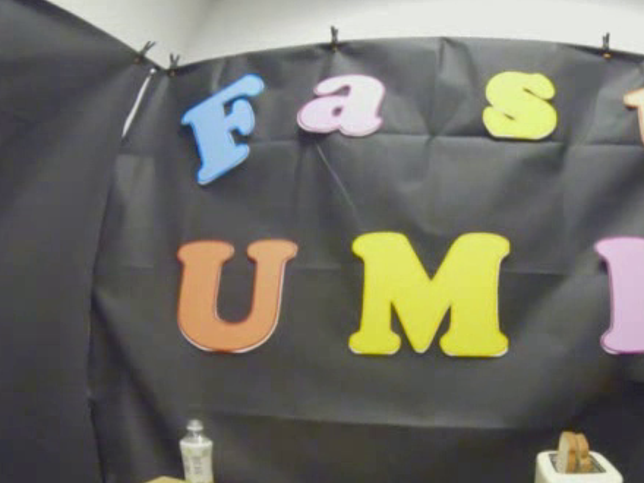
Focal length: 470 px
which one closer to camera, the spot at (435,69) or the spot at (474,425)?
the spot at (474,425)
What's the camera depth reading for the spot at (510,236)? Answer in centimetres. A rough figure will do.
around 98 centimetres
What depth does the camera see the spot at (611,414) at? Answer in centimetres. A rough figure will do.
around 79 centimetres
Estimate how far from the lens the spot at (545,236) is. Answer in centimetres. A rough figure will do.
around 96 centimetres
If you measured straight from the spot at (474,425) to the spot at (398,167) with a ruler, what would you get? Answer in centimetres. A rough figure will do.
around 69 centimetres
